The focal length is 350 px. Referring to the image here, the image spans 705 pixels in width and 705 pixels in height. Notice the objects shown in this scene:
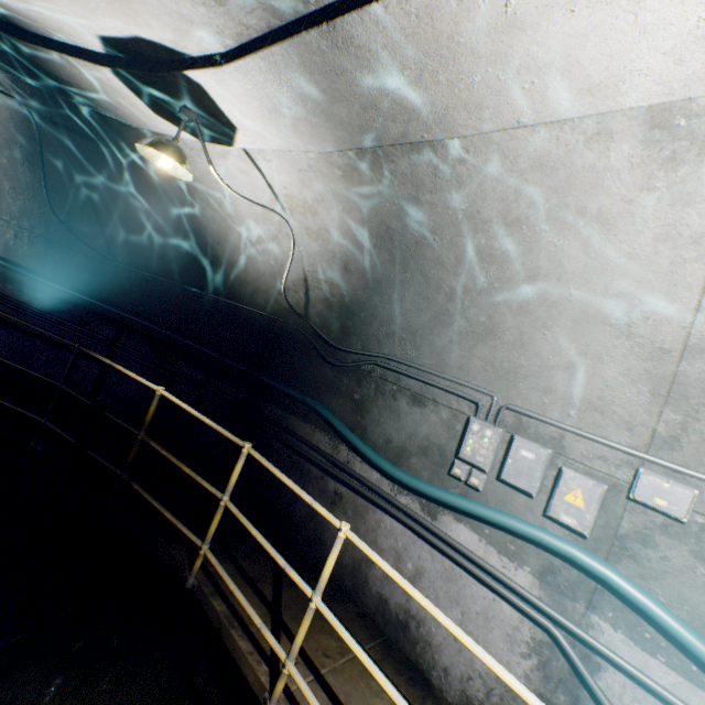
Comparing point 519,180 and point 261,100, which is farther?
point 261,100

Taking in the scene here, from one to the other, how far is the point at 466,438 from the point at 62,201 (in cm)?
649

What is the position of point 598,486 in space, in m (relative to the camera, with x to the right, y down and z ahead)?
(1.76, 0.96, 2.52)

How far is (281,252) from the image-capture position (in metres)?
4.43

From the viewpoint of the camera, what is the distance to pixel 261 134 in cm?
295

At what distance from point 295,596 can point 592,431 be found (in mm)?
3021

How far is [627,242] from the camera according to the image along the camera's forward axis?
2.08 metres

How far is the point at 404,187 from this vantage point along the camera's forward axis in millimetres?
2834

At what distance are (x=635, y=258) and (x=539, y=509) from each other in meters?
2.00

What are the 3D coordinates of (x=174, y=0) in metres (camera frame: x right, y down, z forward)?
(-0.98, -1.95, 1.95)

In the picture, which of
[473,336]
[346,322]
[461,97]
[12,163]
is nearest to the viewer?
[461,97]

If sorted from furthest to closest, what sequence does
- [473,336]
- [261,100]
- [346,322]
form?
[346,322]
[473,336]
[261,100]

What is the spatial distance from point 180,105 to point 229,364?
3.06m

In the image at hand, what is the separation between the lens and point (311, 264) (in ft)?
13.9

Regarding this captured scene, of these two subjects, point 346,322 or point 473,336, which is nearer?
point 473,336

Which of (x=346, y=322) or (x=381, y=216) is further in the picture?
(x=346, y=322)

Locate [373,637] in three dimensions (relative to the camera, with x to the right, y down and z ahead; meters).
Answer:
(0.20, 2.65, 3.28)

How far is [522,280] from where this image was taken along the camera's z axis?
8.83ft

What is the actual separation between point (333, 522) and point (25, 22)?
4583 mm

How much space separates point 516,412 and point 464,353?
69cm

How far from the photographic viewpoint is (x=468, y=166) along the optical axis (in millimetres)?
2361

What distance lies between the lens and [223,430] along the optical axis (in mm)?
3301

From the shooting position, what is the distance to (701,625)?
218 centimetres
